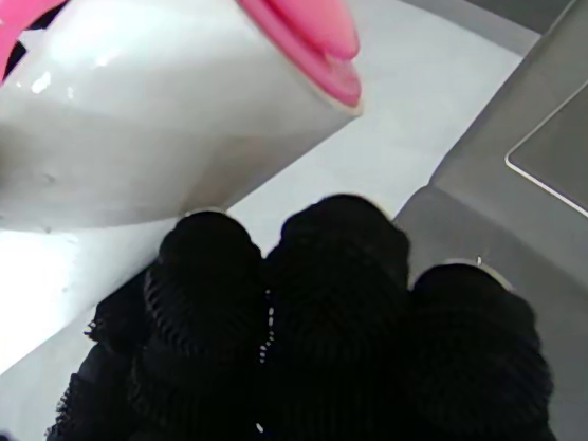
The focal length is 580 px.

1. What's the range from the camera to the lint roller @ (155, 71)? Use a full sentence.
In this image, the depth of the lint roller @ (155, 71) is roughly 8.1 cm.
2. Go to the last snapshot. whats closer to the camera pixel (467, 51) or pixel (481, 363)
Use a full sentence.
Pixel (467, 51) and pixel (481, 363) differ in depth, and the closer of them is pixel (481, 363).
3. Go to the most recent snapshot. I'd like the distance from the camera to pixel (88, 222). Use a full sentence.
Seen from the camera, pixel (88, 222) lies at a depth of 10.2 cm.
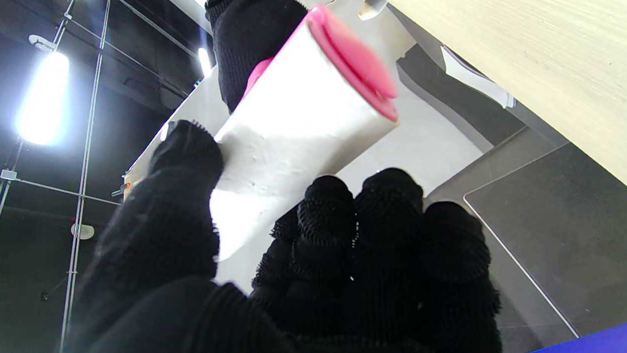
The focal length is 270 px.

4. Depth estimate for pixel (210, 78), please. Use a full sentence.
Pixel (210, 78) appears at a camera distance of 98.5 cm.
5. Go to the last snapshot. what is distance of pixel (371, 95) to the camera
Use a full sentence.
The distance between the lens and pixel (371, 95) is 8.6 cm.
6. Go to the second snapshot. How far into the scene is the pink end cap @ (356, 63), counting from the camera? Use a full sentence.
The pink end cap @ (356, 63) is at a depth of 8.6 cm.
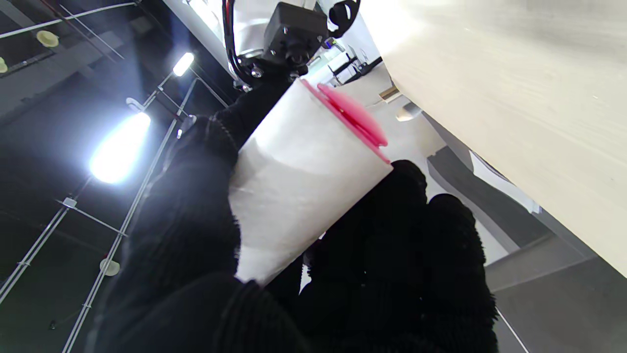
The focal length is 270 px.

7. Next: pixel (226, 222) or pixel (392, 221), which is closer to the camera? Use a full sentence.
Pixel (226, 222) and pixel (392, 221) differ in depth, and the closer of them is pixel (226, 222).
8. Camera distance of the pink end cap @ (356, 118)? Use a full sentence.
The pink end cap @ (356, 118) has a depth from the camera of 8.4 cm.
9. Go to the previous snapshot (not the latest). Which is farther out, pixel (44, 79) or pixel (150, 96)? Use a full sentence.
Comparing how far pixel (44, 79) and pixel (150, 96) are from the camera, the farther is pixel (150, 96).
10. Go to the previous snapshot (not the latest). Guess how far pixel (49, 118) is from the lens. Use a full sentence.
The z-distance from the camera to pixel (49, 118) is 245.8 cm.
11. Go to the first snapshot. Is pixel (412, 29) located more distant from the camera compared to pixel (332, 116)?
yes
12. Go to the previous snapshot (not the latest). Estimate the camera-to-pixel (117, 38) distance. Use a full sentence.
Pixel (117, 38) sits 413.8 cm from the camera.
